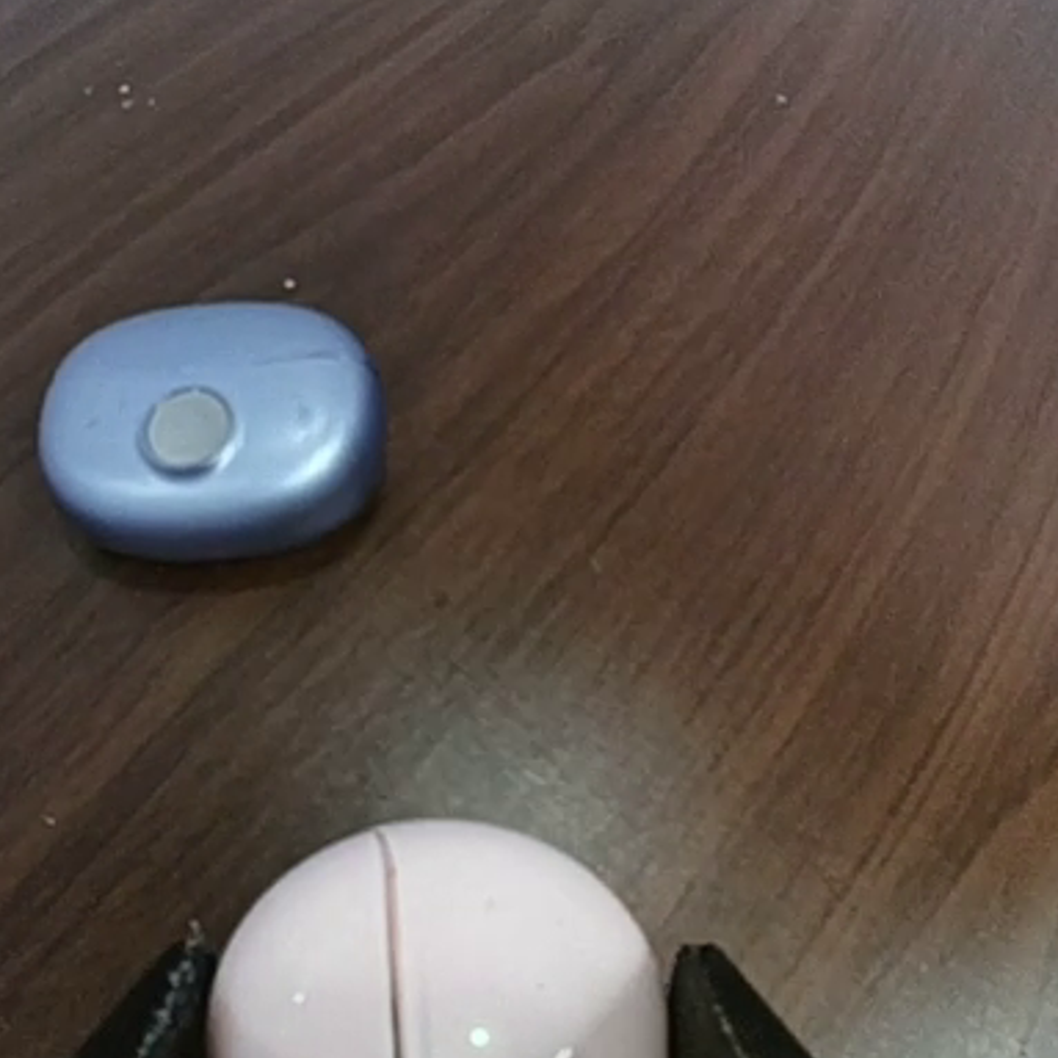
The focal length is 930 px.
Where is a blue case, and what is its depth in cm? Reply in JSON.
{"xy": [208, 426], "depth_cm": 15.0}
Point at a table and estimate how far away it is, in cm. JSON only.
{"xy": [852, 379], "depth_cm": 18.5}
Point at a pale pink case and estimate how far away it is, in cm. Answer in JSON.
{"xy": [432, 970], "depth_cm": 8.1}
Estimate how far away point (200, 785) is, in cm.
14.8
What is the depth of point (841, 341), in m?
0.190
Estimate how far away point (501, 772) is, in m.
0.149
